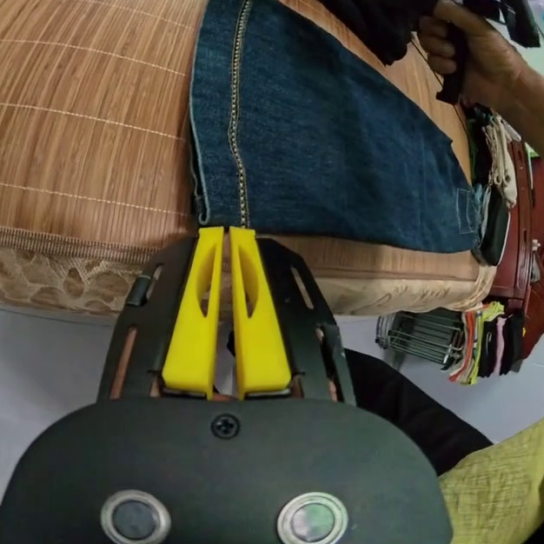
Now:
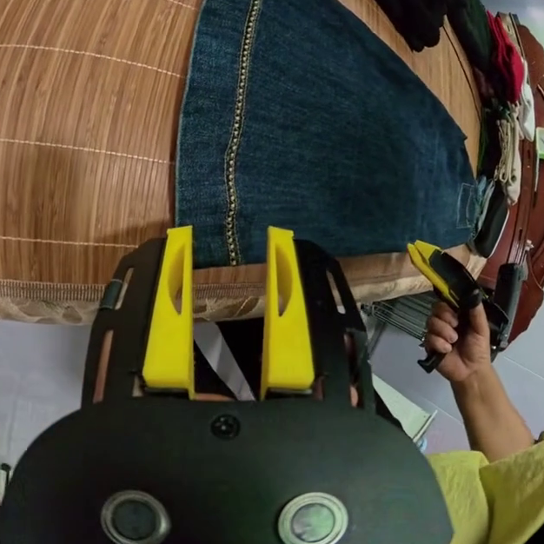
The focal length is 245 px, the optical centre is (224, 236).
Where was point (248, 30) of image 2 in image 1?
[237, 44]
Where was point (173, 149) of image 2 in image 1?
[179, 127]
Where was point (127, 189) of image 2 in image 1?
[140, 155]
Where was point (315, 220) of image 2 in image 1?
[313, 199]
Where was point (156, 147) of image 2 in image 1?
[166, 124]
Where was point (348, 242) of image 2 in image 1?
[349, 224]
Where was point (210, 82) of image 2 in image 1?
[210, 78]
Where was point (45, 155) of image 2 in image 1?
[73, 123]
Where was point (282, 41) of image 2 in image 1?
[266, 53]
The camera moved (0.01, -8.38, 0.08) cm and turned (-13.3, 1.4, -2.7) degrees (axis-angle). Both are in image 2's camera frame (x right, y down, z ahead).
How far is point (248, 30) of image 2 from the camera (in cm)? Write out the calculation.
In image 1: (237, 44)
Lens distortion: too large to triangulate
Depth by eye ~ 17.3 cm
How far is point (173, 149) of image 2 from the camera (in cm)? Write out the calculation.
In image 1: (179, 127)
Lens distortion: too large to triangulate
Depth by eye ~ 18.9 cm
